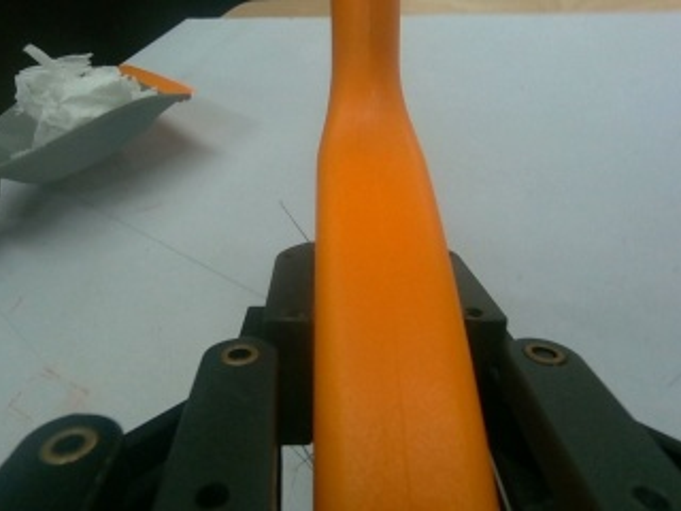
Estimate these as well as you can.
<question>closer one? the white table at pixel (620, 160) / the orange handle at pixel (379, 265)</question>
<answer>The orange handle is nearer the lens.</answer>
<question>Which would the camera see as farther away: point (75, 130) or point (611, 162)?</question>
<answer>Point (75, 130) is further.</answer>
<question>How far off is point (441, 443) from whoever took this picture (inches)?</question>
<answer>Roughly 2.5 inches from the viewpoint.</answer>
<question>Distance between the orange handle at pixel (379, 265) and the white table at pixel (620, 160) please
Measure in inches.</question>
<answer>Roughly 8.0 inches.</answer>
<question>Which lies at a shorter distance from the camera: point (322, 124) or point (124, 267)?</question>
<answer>It's point (124, 267).</answer>
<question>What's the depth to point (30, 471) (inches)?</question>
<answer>2.0 inches, roughly.</answer>
